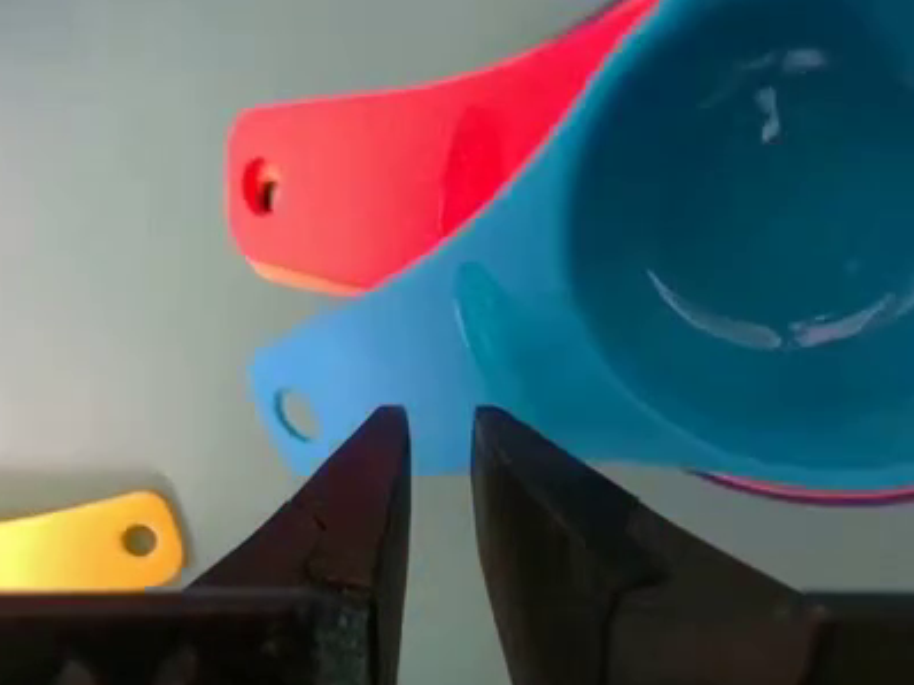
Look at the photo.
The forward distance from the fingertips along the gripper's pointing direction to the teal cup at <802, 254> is 0.7 in.
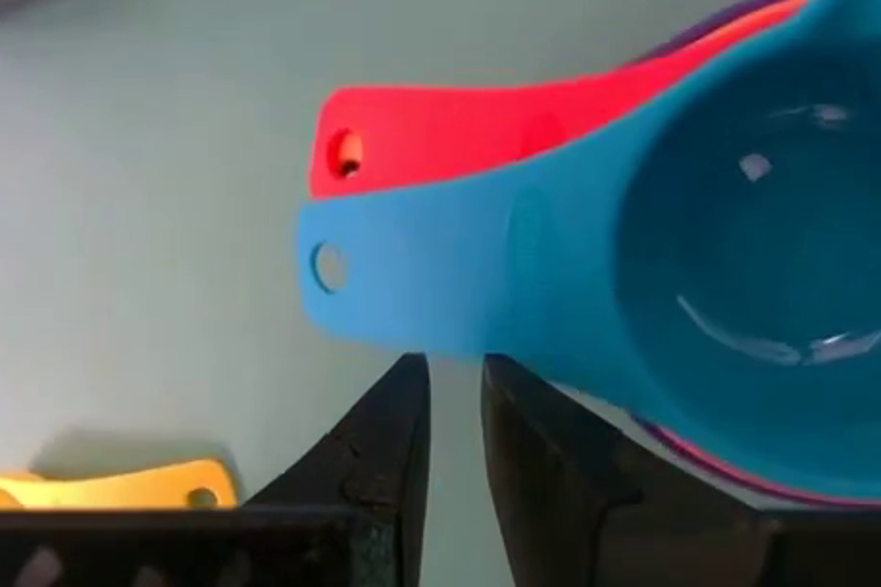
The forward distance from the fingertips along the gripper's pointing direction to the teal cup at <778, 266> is 0.6 in.
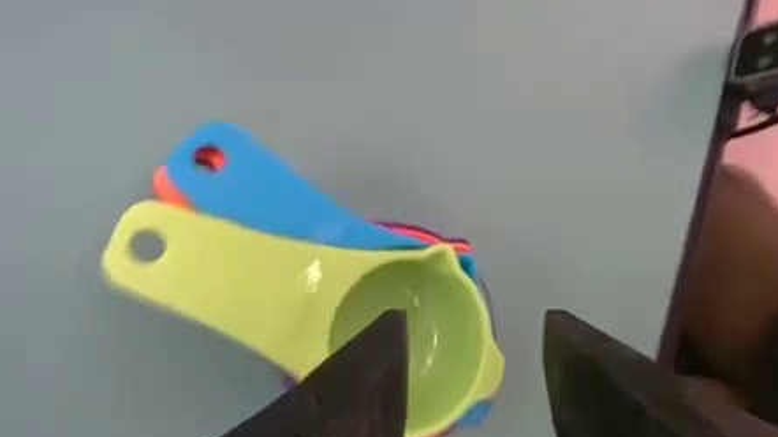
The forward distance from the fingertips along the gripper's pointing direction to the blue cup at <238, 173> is 3.2 in.
